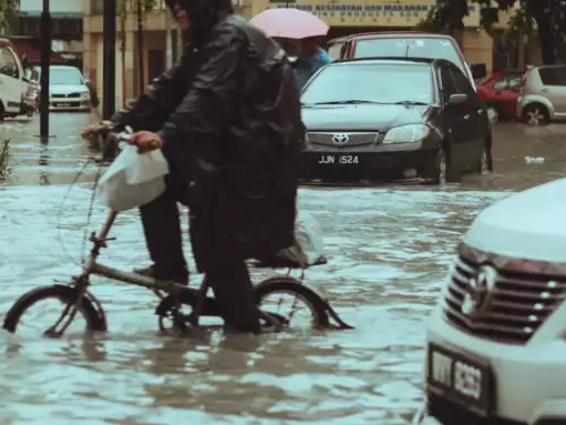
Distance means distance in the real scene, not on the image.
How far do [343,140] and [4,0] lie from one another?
183ft

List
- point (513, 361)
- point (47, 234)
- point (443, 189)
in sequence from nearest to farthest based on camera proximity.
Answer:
point (513, 361)
point (47, 234)
point (443, 189)

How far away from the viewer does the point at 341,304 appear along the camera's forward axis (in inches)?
433

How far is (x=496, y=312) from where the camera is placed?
5.81 m

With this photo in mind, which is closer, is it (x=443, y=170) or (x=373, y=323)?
(x=373, y=323)

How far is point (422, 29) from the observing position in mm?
53247

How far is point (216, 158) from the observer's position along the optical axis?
30.2 ft

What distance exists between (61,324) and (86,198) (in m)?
9.40

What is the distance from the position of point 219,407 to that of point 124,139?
5.74 ft

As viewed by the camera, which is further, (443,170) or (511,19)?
(511,19)

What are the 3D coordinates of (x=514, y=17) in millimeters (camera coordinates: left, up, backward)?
(-4910, 4136, -45710)

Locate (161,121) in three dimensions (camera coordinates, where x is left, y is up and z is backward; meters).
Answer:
(0.55, 0.41, -9.69)

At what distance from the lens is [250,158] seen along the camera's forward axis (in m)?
9.16

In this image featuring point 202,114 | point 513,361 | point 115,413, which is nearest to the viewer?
point 513,361

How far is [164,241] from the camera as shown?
378 inches

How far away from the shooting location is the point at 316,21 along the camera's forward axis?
28117mm

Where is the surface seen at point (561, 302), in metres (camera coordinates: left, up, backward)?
(-0.71, -0.23, -5.53)

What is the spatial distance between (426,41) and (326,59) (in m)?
6.72

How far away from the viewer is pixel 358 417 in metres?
7.57

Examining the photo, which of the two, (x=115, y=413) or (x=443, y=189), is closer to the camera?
(x=115, y=413)

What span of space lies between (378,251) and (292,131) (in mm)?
4574

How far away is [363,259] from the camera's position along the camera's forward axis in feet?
43.7

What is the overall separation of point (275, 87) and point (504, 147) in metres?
25.8
